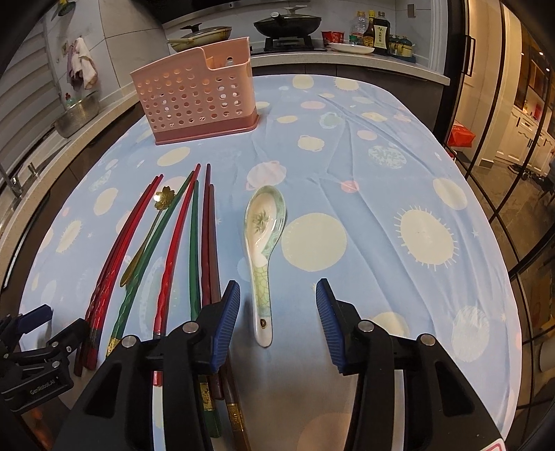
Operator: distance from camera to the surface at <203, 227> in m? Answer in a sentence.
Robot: From the viewpoint of this photo, the surface at <203, 227> is 0.181 meters away.
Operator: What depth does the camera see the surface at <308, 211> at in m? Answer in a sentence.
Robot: The surface at <308, 211> appears at a camera distance of 0.184 meters.
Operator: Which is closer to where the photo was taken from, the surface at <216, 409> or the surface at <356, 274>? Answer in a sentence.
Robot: Of the surface at <356, 274> and the surface at <216, 409>, the one nearer the lens is the surface at <216, 409>.
